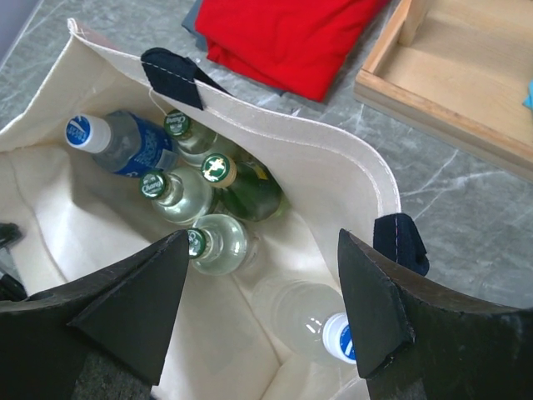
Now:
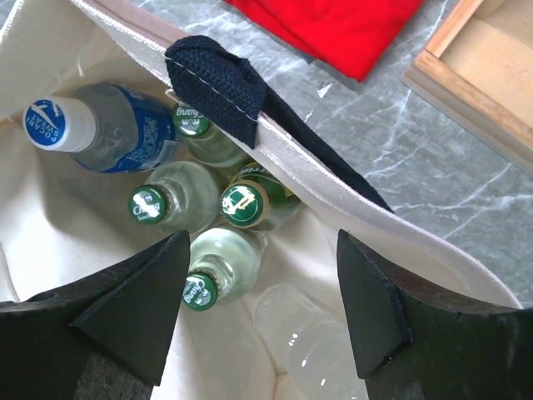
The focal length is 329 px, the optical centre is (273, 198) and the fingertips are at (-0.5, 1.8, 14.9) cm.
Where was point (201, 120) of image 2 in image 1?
[183, 124]
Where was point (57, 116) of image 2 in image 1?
[85, 124]
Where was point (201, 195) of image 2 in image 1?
[193, 185]
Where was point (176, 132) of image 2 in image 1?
[171, 144]
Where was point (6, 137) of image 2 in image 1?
[50, 151]
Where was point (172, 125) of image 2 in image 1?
[168, 138]
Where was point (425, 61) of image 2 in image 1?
[363, 76]
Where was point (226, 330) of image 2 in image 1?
[225, 315]
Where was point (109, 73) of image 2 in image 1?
[119, 100]
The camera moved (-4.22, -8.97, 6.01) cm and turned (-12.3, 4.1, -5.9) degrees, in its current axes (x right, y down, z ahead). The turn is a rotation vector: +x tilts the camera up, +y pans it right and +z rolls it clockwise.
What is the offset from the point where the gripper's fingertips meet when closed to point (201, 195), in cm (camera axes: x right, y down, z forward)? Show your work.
In image 1: (193, 185)
Lens distortion: small
With the camera's turn undone = (193, 185) rotated by (12.3, -4.1, 5.9) degrees = (170, 102)
Parallax in y = 102 - 195 = -93 px
Pixels from centre = 102 - 198 = -96 px
Depth = (focal length * move down - pixels from centre * move ahead) / parallax = (329 * (-8.97) - (-96) * 6.01) / (-93) = (-2951.13 - (-576.96)) / (-93) = -2374.17 / (-93) = 25.5 cm
Right of the camera = (x - centre x) * depth / focal length = (201 - 273) * 25.5 / 329 = -5.6 cm
Down from the camera = (y - centre y) * depth / focal length = (195 - 198) * 25.5 / 329 = -0.2 cm
Offset = (right, down, depth) - fingertips = (-5.6, -0.2, 25.5) - (-0.5, 1.8, 14.9) = (-5.1, -2.0, 10.6) cm
Would the fingertips close on that exact spot? no
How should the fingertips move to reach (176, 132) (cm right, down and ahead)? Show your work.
In image 1: (171, 144)
Lens distortion: small
With the camera's turn undone = (171, 144) rotated by (12.3, -4.1, 5.9) degrees = (147, 52)
Parallax in y = 52 - 132 = -80 px
Pixels from centre = 52 - 198 = -146 px
Depth = (focal length * move down - pixels from centre * move ahead) / parallax = (329 * (-8.97) - (-146) * 6.01) / (-80) = (-2951.13 - (-877.46)) / (-80) = -2073.67 / (-80) = 25.9 cm
Right of the camera = (x - centre x) * depth / focal length = (176 - 273) * 25.9 / 329 = -7.6 cm
Down from the camera = (y - centre y) * depth / focal length = (132 - 198) * 25.9 / 329 = -5.2 cm
Offset = (right, down, depth) - fingertips = (-7.6, -5.2, 25.9) - (-0.5, 1.8, 14.9) = (-7.1, -7.0, 11.0) cm
Would the fingertips close on that exact spot? no
